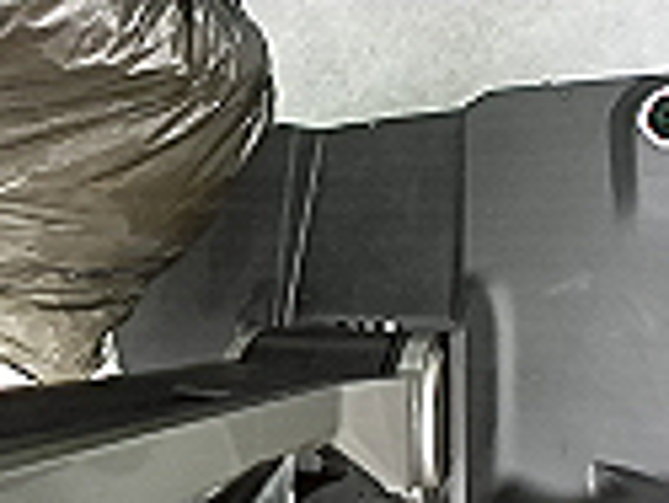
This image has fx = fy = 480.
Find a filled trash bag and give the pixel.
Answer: column 88, row 147
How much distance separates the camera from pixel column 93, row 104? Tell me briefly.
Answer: Looks like 28.3 cm.
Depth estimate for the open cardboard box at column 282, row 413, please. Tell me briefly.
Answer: I can't see the open cardboard box here.
